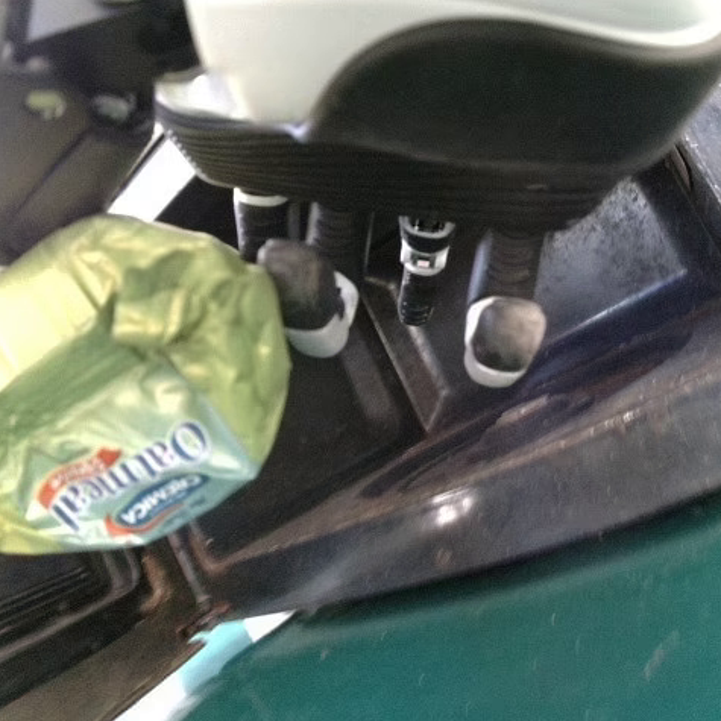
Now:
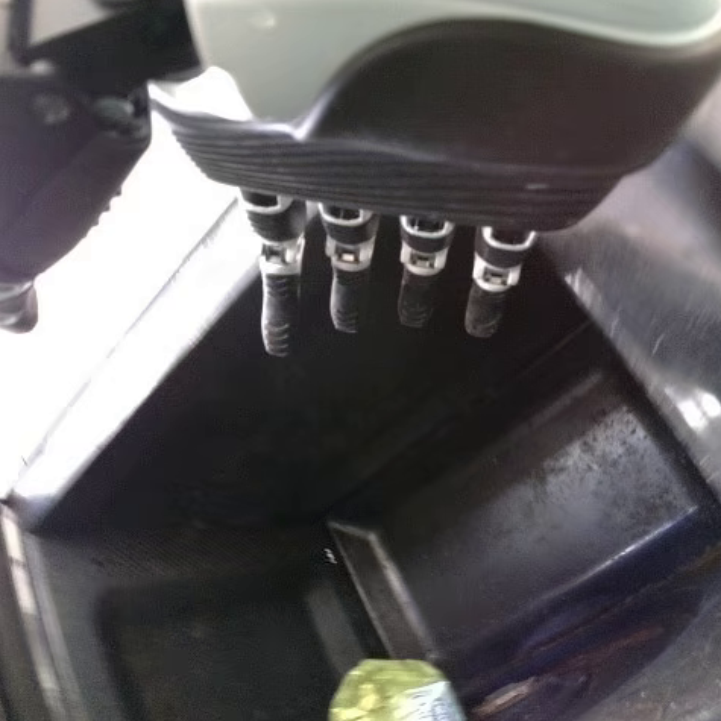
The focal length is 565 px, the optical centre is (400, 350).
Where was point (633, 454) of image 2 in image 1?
[633, 219]
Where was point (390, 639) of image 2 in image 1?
[408, 379]
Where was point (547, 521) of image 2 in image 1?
[551, 274]
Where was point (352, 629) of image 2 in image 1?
[376, 368]
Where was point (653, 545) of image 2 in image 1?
[645, 301]
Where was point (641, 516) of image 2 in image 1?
[636, 275]
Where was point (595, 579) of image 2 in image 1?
[592, 327]
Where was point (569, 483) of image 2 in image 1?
[574, 241]
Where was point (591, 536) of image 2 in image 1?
[590, 289]
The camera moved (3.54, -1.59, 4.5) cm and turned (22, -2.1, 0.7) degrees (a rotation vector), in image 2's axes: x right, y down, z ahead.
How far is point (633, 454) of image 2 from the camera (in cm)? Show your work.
Match in image 1: (633, 219)
Lens distortion: too large to triangulate
Depth ≈ 38.8 cm
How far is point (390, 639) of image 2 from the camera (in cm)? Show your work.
Match in image 1: (408, 379)
Lens distortion: too large to triangulate
Depth ≈ 43.0 cm
